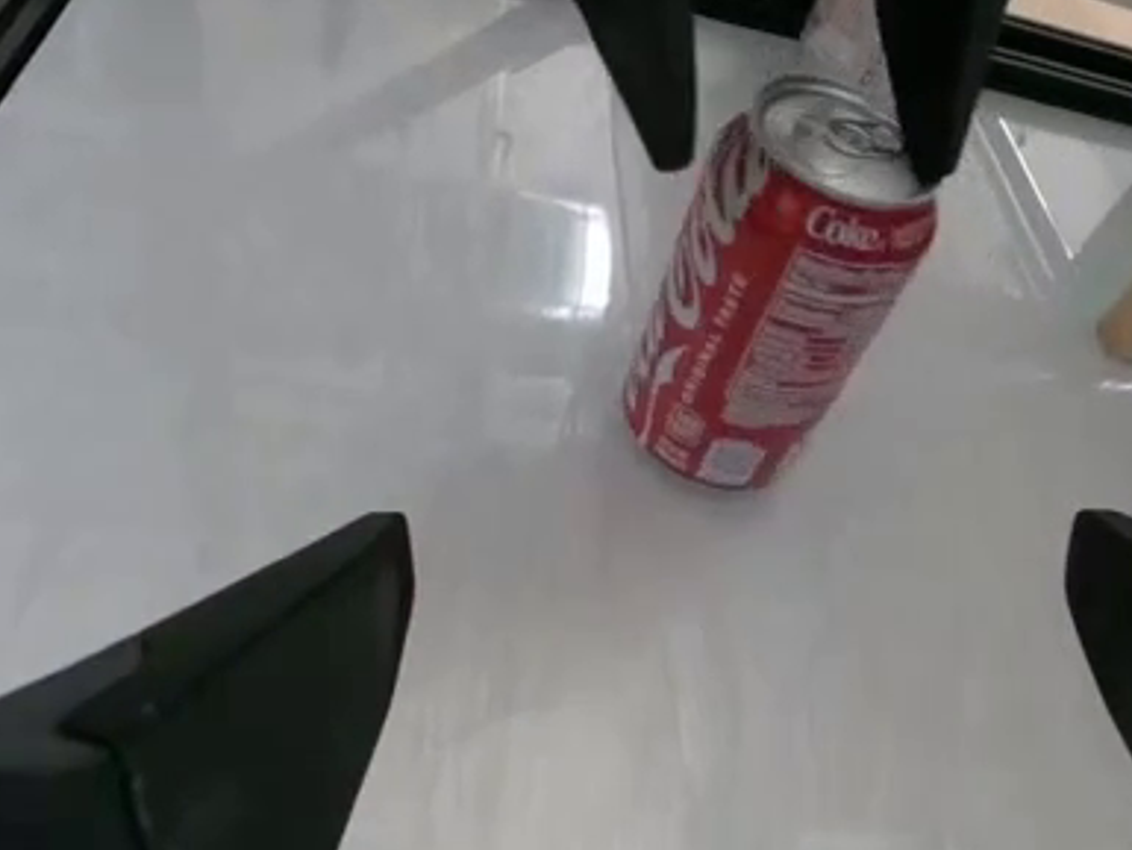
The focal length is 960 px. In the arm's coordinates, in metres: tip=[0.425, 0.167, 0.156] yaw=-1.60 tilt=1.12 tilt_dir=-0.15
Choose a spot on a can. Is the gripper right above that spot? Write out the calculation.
Can: at (783, 289)
Where the gripper would land: below the picture
Error right in the picture ≈ 0.039 m
Error up in the picture ≈ 0.134 m
Picture right, in the arm's axes = (cos(yaw), sin(yaw)) = (cos(-1.60), sin(-1.60)) = (-0.029, -1.000)
Picture up, in the arm's axes = (-sin(yaw), cos(yaw)) = (1.000, -0.029)
Move = error right × picture right + error up × picture up = 0.039 × (-0.029, -1.000) + 0.134 × (1.000, -0.029) = (0.133, -0.043) m
New position = tip + move = (0.425, 0.167) + (0.133, -0.043) = (0.558, 0.124) m
Length of the move = √(0.133² + (-0.043)²) = 0.140 m
Lined up (within 0.02 m)? 0.140 ≥ 0.02, so no
